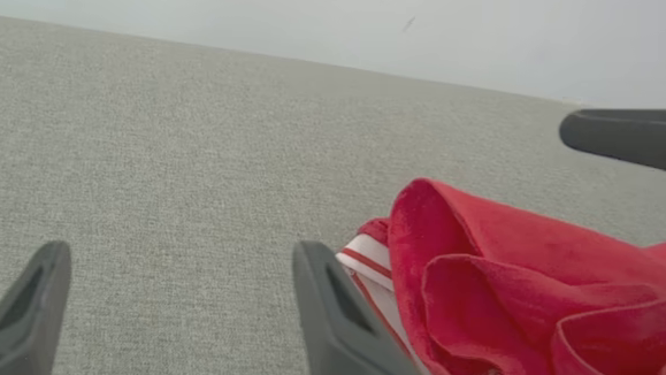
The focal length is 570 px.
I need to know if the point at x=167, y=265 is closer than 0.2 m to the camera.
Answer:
No
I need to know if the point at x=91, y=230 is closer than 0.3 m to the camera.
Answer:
Yes
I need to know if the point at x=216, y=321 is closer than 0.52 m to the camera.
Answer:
Yes
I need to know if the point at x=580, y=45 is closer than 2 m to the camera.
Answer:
Yes
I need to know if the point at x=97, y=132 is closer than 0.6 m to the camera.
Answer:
Yes
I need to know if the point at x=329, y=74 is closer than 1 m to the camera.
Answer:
Yes
